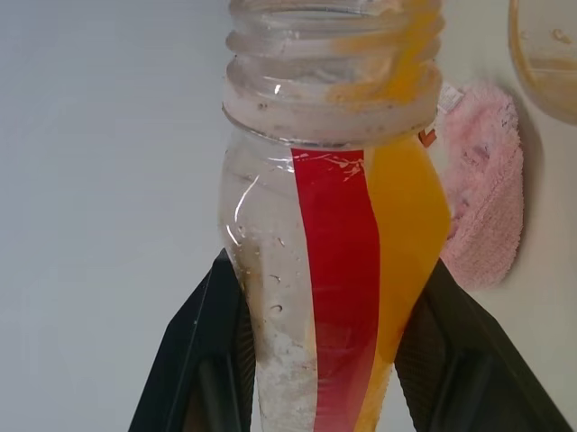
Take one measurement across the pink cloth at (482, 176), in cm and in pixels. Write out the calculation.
Physical size ≈ 18.9 cm
Opposite edges: (482, 84), (482, 287)
Size in the image = 287 − 84 = 203 px
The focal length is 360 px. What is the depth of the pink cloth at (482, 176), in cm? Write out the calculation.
Distance = focal length × physical size ÷ size in the image = 360 × 18.9 ÷ 203 = 33.5 cm
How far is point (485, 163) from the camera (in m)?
0.316
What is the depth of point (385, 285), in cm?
6.3
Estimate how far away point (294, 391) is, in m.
0.082
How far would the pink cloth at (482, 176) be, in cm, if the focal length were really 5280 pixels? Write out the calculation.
Distance = focal length × physical size ÷ size in the image = 5280 × 18.9 ÷ 203 = 491.6 cm
